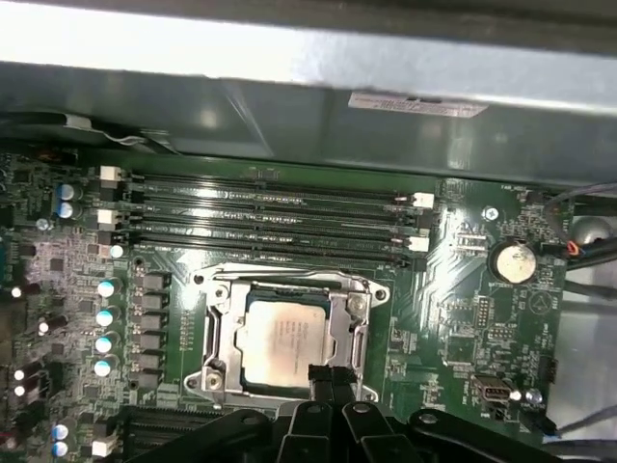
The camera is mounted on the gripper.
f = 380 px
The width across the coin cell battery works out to 1.0in.
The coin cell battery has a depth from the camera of 7.6in.
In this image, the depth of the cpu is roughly 7.6in.
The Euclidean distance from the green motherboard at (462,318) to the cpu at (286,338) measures 3.7in.
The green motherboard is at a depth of 8.0in.
